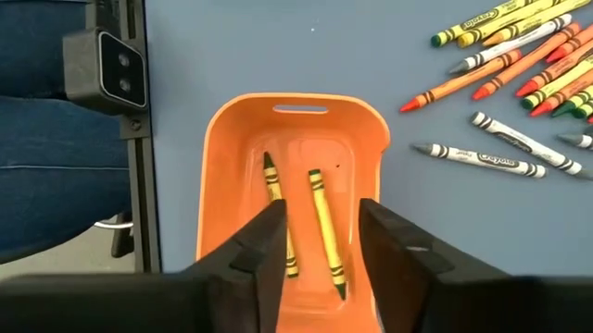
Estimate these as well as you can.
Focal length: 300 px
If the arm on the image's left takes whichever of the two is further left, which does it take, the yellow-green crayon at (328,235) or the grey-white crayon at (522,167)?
the yellow-green crayon

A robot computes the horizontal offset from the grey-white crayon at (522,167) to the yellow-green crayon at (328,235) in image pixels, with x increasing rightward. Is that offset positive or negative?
negative

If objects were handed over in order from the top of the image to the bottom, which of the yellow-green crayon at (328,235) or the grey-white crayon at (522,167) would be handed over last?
the yellow-green crayon

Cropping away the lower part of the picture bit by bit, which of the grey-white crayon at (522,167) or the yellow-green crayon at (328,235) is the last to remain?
the grey-white crayon

